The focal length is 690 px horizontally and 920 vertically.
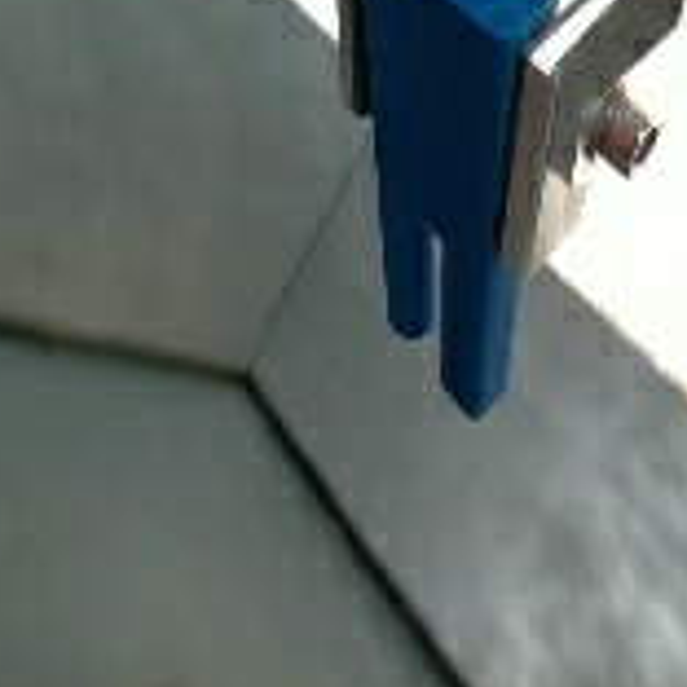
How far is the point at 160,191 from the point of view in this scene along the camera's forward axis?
1.231ft

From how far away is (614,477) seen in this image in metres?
0.371

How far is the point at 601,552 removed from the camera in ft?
1.141

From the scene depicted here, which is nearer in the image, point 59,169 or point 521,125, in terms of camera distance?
point 521,125

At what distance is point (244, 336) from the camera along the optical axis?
0.420 metres

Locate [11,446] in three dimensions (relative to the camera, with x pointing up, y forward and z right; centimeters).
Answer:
(-2.8, 26.6, -12.1)

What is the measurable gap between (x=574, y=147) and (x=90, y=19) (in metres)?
0.307

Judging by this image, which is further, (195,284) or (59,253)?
(195,284)

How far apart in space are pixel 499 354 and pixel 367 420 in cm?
23.8

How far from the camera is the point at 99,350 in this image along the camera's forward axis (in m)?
0.346

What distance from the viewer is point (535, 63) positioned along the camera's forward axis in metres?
0.101

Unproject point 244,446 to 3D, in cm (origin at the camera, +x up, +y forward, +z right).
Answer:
(-4.1, 37.5, -5.2)

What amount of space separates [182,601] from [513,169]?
196mm

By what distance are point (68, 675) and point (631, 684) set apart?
241mm

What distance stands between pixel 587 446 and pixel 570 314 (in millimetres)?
79

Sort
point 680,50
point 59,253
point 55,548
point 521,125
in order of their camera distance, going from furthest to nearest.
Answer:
point 680,50 > point 59,253 > point 55,548 > point 521,125

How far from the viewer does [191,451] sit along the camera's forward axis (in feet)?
1.113

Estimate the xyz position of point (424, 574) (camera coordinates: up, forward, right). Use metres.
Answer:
(-0.086, 0.347, 0.041)

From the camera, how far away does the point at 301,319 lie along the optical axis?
44.0 cm

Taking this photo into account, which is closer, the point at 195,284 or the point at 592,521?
the point at 592,521

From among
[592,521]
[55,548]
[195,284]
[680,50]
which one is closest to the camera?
[55,548]

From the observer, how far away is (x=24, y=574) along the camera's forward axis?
22.8 centimetres
